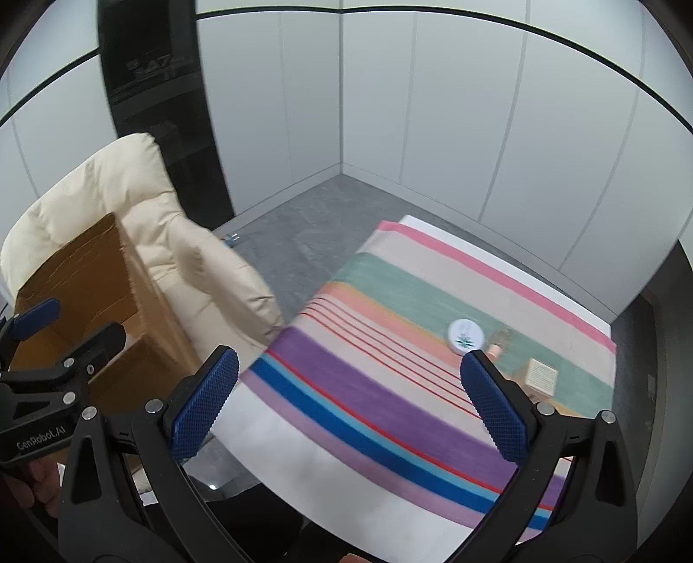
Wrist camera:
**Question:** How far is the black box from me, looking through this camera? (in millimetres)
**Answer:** Can't see any black box.

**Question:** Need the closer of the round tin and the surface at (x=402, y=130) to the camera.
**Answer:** The round tin.

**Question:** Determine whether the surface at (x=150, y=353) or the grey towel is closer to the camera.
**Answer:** Not found.

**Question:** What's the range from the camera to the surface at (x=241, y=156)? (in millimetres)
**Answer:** Around 1040 millimeters.

